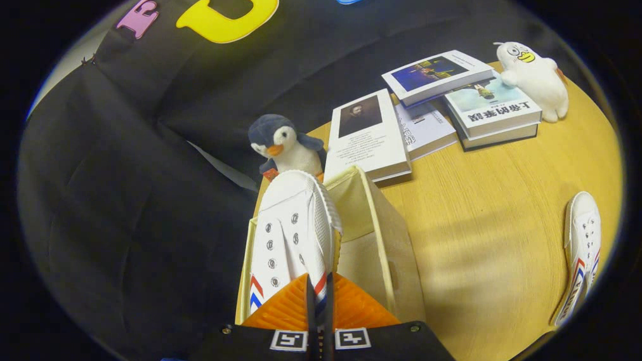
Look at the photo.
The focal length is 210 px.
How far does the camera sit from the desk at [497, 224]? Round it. Depth: 0.22m.
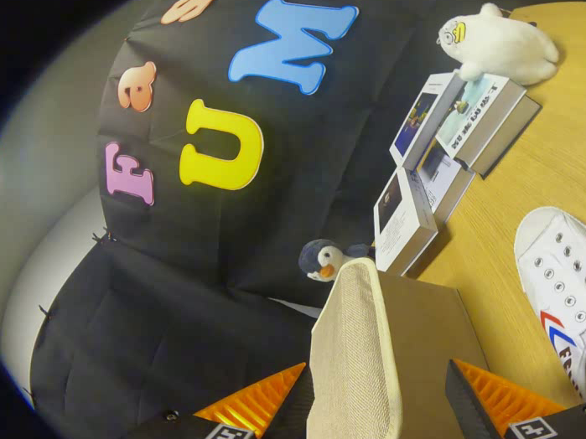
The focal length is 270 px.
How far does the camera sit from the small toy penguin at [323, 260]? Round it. Depth: 0.58m.
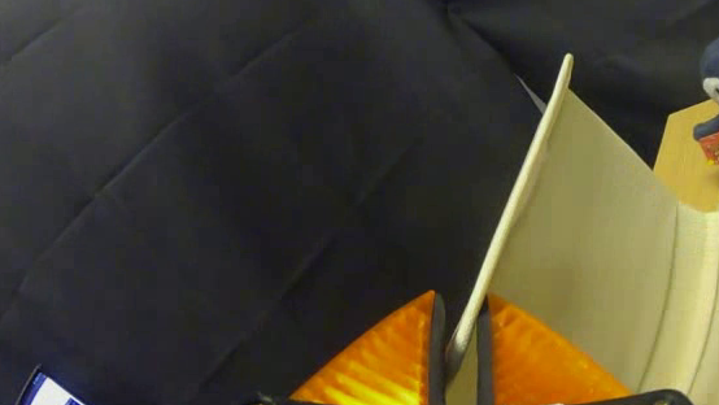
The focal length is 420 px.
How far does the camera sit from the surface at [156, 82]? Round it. Depth: 0.70m.
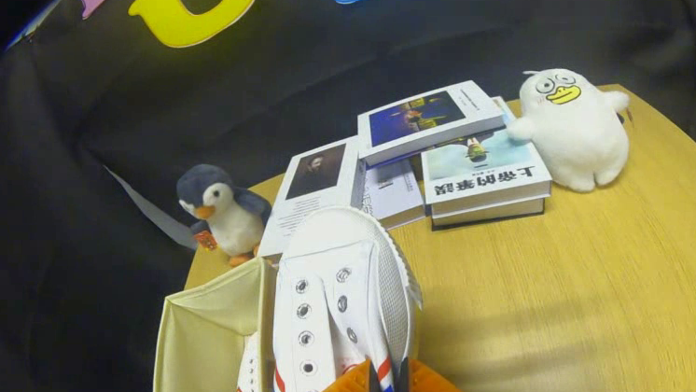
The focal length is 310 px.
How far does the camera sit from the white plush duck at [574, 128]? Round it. Depth: 0.30m.
